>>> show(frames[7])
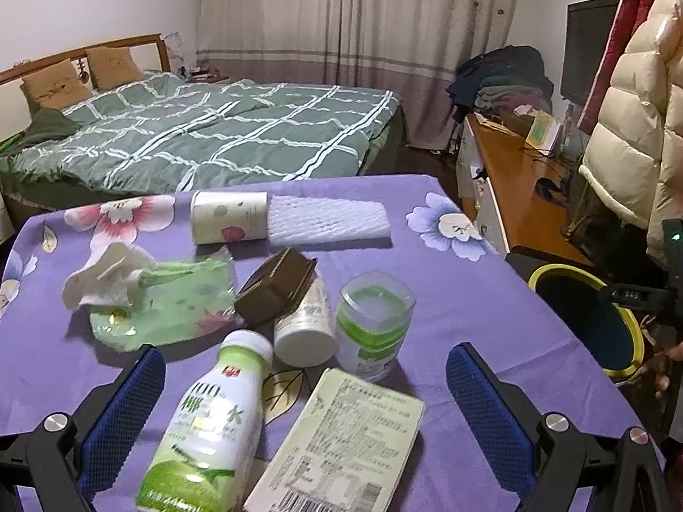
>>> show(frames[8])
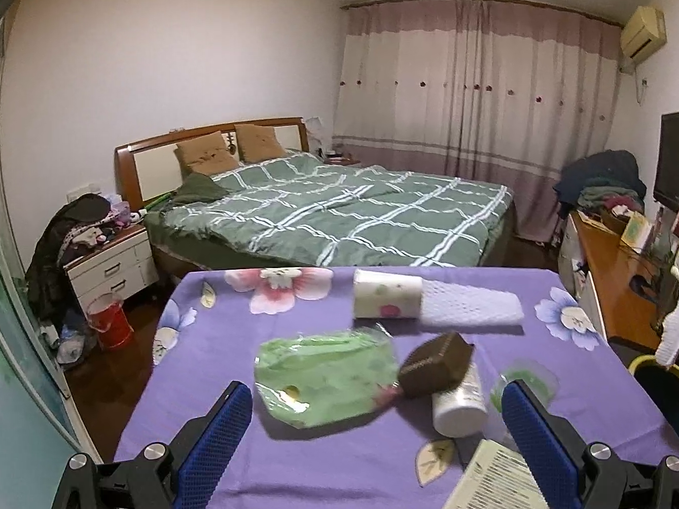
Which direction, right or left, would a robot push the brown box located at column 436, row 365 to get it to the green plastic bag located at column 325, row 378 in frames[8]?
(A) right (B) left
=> (B) left
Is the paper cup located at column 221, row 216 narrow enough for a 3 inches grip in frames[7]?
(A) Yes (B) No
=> (A) Yes
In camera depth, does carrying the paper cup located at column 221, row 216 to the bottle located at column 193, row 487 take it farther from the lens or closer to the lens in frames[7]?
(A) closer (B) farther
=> (A) closer
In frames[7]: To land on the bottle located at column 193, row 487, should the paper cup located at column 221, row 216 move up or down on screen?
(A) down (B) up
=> (A) down
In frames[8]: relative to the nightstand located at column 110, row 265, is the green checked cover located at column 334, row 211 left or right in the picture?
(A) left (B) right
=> (B) right
